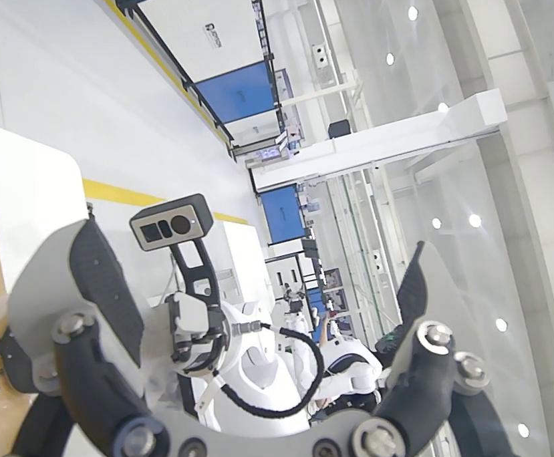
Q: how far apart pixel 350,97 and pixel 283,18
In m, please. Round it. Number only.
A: 1.8
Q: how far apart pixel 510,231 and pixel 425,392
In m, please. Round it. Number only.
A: 5.4
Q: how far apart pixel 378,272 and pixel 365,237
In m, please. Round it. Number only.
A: 0.8
